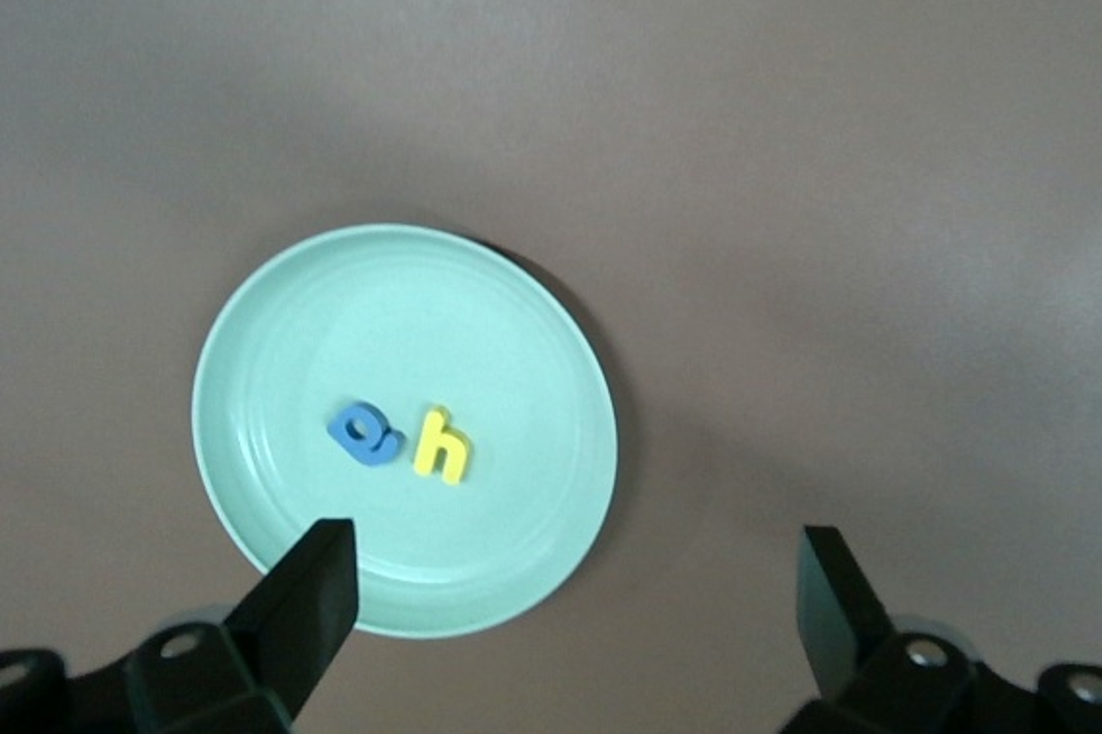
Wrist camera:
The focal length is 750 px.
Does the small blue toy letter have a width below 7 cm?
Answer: yes
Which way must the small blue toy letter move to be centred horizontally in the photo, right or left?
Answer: right
